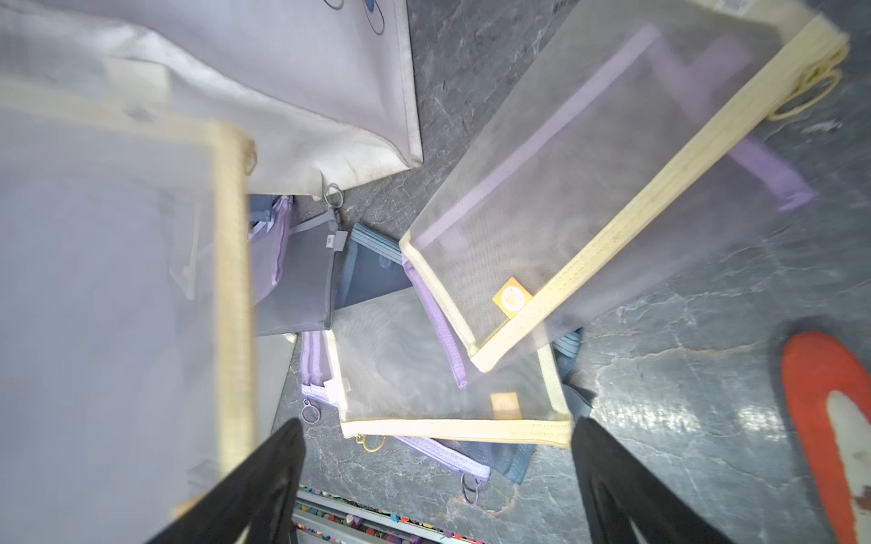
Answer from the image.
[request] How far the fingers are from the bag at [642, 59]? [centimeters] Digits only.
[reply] 21.6
